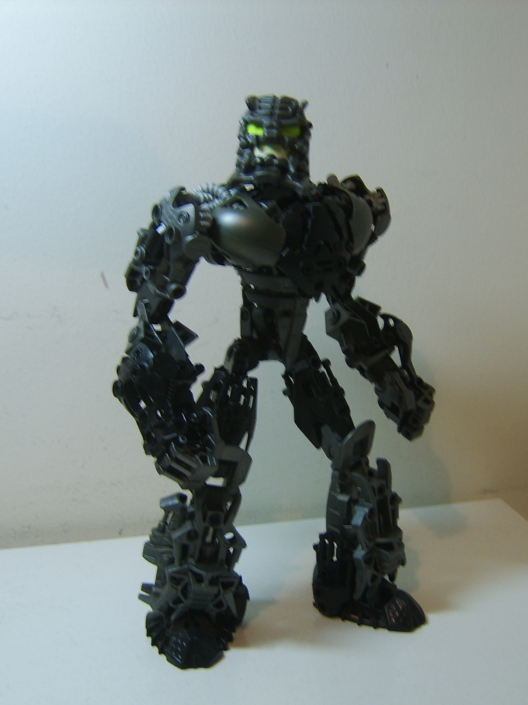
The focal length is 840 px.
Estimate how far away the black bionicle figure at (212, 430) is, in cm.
42.2
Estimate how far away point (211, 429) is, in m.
0.383
